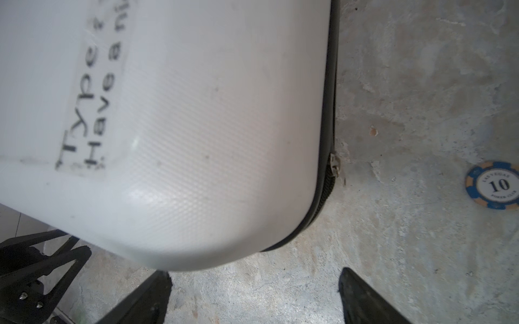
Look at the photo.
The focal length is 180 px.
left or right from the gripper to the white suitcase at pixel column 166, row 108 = Left.
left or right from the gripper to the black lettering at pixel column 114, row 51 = Left.
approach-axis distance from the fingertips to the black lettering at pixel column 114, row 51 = 1.2 cm.
